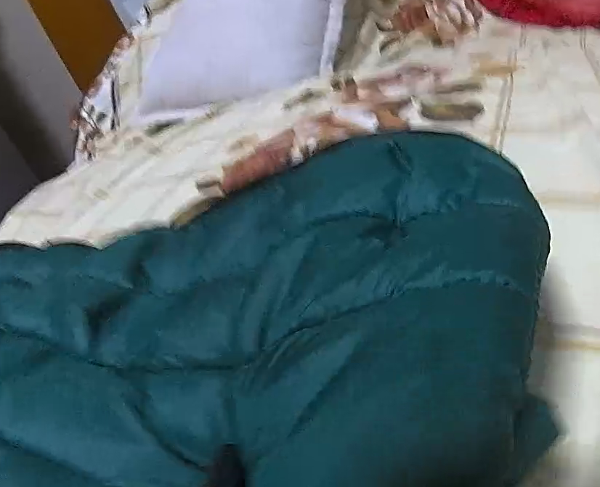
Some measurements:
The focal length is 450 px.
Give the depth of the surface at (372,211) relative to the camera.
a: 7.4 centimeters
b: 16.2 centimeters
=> b
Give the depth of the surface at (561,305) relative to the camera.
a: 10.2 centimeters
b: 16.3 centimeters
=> b
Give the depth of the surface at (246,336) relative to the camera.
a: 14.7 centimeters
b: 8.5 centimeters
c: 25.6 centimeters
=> a
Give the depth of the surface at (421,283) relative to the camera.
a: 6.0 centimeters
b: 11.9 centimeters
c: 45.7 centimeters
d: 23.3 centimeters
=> b
